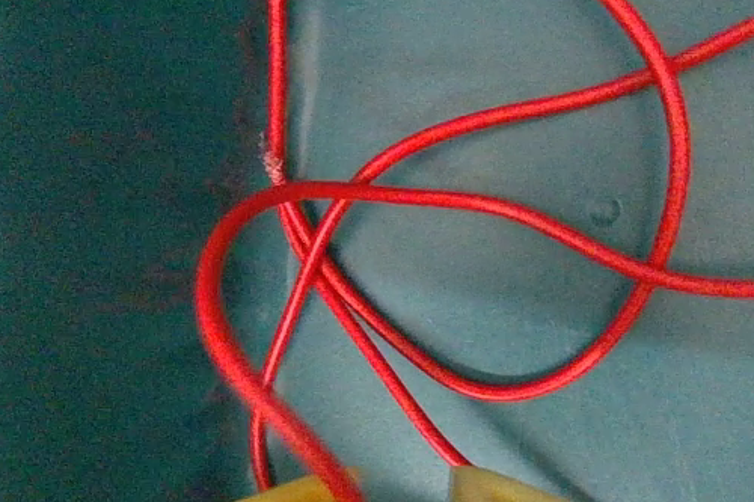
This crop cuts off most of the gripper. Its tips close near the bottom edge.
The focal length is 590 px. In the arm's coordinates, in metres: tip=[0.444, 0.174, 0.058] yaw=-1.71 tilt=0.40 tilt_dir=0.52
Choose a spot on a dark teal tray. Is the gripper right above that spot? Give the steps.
Dark teal tray: pixel (104, 73)
Going straight down, the gripper lands at: (447, 416)
Offset right in the image ≈ -0.043 m
Offset up in the image ≈ 0.065 m
Image right, in the arm's axes = (cos(yaw), sin(yaw)) = (cos(-1.71), sin(-1.71)) = (-0.139, -0.990)
Image up, in the arm's axes = (-sin(yaw), cos(yaw)) = (0.990, -0.139)
Move = offset right × image right + offset up × image up = -0.043 × (-0.139, -0.990) + 0.065 × (0.990, -0.139) = (0.070, 0.034) m
New position = tip + move = (0.444, 0.174) + (0.070, 0.034) = (0.514, 0.208) m
Length of the move = √(0.070² + 0.034²) = 0.078 m
Lined up (within 0.02 m)? 0.078 ≥ 0.02, so no
